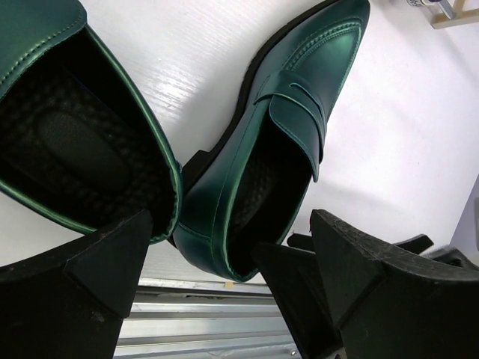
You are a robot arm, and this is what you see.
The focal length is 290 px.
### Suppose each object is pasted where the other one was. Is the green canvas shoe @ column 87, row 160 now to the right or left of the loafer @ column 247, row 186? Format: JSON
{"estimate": "right"}

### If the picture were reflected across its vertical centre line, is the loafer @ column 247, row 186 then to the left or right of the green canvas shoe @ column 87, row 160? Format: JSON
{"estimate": "left"}

